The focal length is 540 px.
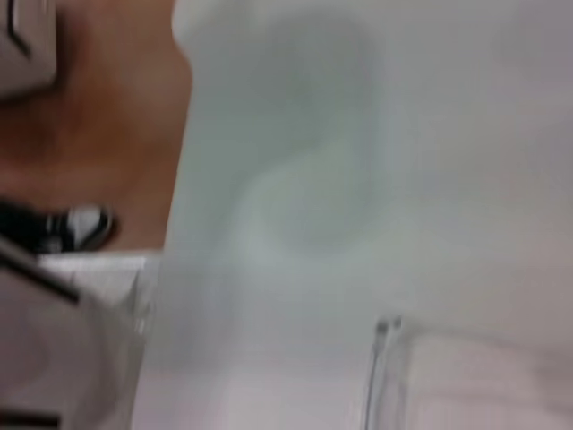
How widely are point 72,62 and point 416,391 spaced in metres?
1.576

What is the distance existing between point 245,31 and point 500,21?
17.1cm

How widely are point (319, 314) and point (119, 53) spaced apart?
1428 millimetres

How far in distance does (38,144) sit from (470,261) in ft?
4.877

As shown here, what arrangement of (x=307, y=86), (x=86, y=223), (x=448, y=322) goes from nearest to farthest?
(x=448, y=322)
(x=307, y=86)
(x=86, y=223)

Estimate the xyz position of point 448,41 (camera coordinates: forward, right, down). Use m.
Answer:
(0.356, 0.102, -0.114)

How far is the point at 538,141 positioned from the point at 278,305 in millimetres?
177

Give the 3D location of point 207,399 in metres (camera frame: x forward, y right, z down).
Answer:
(0.279, -0.044, 0.094)

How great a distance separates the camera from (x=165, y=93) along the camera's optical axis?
145.3 cm

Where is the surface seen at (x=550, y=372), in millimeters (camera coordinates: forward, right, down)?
(263, 124, 75)

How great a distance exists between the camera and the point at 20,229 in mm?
1337

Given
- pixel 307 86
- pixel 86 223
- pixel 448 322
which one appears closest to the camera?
pixel 448 322

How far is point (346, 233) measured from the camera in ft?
1.012

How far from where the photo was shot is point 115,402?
720 mm

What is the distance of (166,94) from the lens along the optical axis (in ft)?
4.760

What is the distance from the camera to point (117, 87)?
149.9 cm

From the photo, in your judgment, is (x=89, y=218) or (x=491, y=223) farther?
(x=89, y=218)

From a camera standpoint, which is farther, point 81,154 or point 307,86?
point 81,154

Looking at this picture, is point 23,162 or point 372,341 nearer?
point 372,341

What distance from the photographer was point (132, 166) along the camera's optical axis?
56.62 inches

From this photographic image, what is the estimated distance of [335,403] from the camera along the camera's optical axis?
0.888ft

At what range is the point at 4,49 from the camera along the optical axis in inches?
57.71

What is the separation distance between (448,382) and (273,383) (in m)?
0.087
